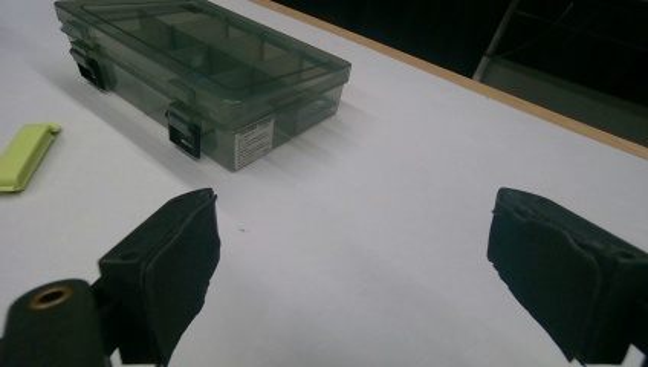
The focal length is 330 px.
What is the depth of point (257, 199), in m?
0.207
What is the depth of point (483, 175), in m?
0.270
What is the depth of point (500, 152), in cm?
30.2
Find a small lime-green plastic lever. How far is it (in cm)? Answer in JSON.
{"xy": [23, 155], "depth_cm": 18.6}
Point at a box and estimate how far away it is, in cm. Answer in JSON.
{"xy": [165, 66], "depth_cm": 20.5}
